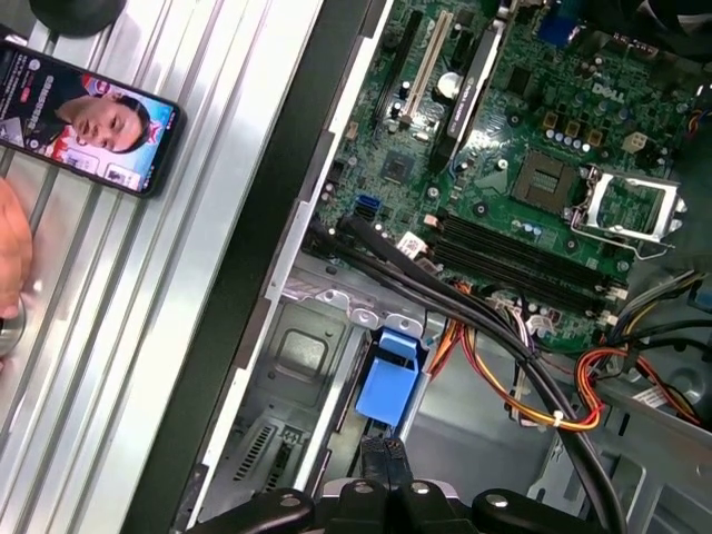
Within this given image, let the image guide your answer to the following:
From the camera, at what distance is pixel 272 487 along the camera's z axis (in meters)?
0.254

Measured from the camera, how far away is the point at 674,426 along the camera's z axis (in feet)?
0.782

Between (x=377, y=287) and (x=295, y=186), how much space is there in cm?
17.4

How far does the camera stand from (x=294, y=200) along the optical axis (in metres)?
0.182

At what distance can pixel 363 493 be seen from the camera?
0.354 feet

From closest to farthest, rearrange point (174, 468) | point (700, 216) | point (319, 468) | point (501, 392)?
point (174, 468) < point (319, 468) < point (501, 392) < point (700, 216)

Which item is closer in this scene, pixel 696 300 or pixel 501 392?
pixel 501 392

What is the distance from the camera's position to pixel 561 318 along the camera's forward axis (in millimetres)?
336

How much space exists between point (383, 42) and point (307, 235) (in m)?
0.159

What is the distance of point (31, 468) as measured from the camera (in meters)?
0.356

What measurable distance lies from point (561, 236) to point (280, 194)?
0.245 metres

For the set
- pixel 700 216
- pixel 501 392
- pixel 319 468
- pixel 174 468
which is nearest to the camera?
pixel 174 468

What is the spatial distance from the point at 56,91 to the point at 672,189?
0.474 meters

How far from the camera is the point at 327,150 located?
0.617 ft

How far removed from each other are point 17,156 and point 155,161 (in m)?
0.121

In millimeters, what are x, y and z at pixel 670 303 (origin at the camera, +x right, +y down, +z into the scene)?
(248, 24, 343)

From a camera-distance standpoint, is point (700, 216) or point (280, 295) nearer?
point (280, 295)

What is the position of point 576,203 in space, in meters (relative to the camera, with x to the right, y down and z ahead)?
(0.170, -0.053, 0.337)

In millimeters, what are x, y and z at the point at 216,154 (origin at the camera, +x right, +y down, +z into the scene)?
(-113, -95, 354)

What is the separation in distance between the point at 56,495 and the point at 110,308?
160 millimetres

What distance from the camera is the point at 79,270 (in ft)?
1.167

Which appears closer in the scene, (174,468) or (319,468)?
(174,468)

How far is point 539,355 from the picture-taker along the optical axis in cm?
27.2
